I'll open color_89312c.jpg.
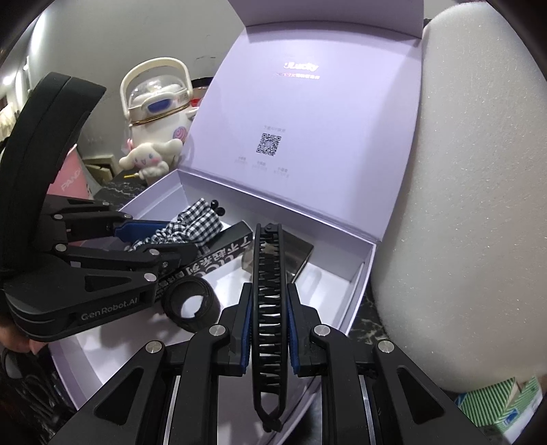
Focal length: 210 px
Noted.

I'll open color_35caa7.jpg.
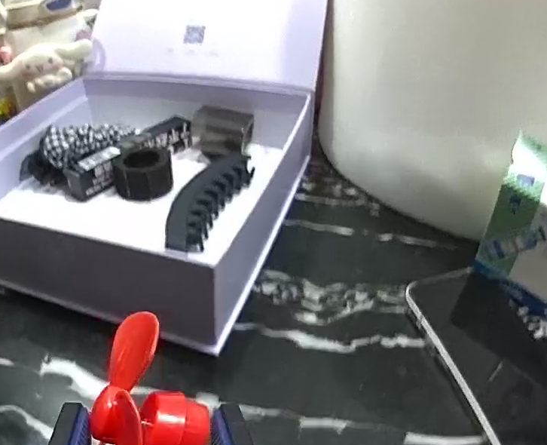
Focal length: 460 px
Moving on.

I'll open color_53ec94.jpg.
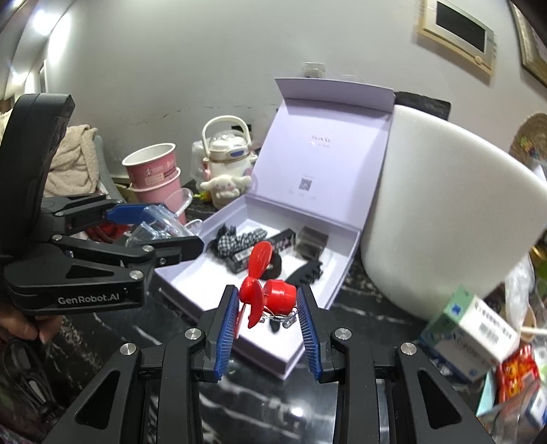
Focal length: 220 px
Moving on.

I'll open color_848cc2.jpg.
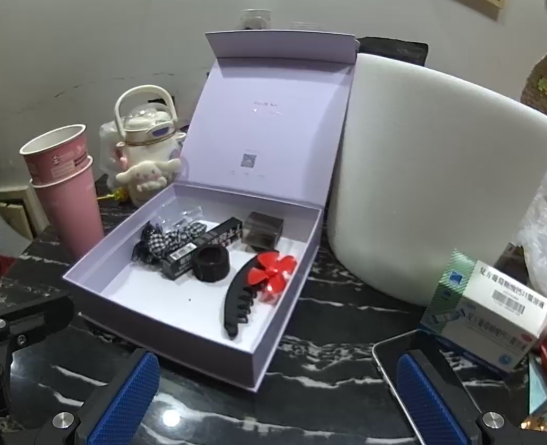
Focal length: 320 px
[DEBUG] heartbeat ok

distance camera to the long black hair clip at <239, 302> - 31.2 centimeters.
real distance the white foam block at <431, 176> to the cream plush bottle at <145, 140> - 36.8 centimeters.
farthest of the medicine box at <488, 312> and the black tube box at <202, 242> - The black tube box.
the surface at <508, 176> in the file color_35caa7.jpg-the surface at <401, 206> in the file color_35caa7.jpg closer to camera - The surface at <508, 176> in the file color_35caa7.jpg.
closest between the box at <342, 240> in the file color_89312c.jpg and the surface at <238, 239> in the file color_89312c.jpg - The box at <342, 240> in the file color_89312c.jpg.
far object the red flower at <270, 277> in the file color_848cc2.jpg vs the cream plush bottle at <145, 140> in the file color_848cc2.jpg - The cream plush bottle.
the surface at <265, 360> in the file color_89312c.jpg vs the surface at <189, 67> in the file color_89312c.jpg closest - The surface at <265, 360> in the file color_89312c.jpg.
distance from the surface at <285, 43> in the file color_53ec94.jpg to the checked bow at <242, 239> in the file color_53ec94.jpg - 51.0 centimeters.
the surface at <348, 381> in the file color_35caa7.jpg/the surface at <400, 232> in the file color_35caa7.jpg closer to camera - The surface at <348, 381> in the file color_35caa7.jpg.
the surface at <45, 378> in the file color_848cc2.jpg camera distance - 23.5 centimeters.
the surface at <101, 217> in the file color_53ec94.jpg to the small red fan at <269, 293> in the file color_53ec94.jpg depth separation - 3.0 centimeters.
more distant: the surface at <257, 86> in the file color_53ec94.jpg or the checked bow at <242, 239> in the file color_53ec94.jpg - The surface at <257, 86> in the file color_53ec94.jpg.
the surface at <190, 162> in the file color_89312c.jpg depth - 20.9 centimeters.
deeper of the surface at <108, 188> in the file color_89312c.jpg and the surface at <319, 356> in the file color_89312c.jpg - The surface at <108, 188> in the file color_89312c.jpg.
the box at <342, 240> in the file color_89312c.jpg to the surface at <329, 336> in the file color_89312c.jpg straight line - 9.3 centimeters.
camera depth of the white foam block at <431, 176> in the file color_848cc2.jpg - 26.8 centimeters.
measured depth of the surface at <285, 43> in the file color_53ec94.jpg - 44.0 centimeters.
